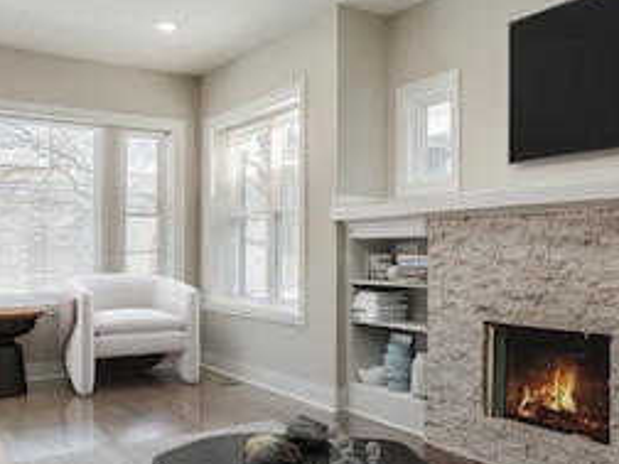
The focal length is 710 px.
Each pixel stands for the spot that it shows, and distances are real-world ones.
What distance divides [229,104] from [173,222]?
120 centimetres

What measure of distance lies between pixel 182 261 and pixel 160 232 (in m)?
0.33

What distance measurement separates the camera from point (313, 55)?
4.89 metres

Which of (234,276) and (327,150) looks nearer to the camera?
(327,150)

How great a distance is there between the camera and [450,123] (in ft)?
13.9

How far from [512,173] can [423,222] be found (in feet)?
1.86

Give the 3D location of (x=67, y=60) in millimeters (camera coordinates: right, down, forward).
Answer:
(-1937, -1403, 6083)

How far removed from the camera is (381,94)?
15.6ft

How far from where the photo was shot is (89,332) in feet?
16.9

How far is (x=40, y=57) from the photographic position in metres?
5.99

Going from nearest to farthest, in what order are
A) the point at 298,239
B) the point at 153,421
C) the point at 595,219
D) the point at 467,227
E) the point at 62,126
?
the point at 595,219, the point at 467,227, the point at 153,421, the point at 298,239, the point at 62,126

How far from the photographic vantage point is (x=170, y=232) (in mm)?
6453

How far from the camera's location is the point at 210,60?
6045 mm

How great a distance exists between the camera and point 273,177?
5649mm

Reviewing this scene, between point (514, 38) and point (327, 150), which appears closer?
point (514, 38)

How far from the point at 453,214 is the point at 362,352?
1325mm

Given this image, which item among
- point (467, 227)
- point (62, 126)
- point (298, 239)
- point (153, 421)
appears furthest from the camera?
point (62, 126)

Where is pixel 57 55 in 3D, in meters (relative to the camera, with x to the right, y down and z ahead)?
(-1.99, -1.43, 6.02)

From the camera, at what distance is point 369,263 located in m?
4.63

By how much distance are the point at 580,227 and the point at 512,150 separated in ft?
2.76

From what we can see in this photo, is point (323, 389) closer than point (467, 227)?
No

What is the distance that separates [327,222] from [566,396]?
6.81 feet

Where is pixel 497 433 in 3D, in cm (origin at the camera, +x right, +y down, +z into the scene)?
(93, 99, 339)
